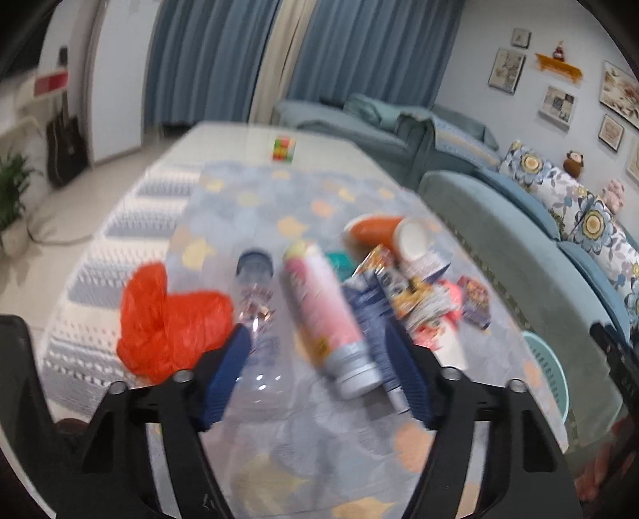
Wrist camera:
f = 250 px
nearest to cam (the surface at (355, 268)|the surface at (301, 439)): surface at (301, 439)
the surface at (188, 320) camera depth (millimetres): 157
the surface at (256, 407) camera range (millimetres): 172
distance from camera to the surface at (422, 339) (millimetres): 230
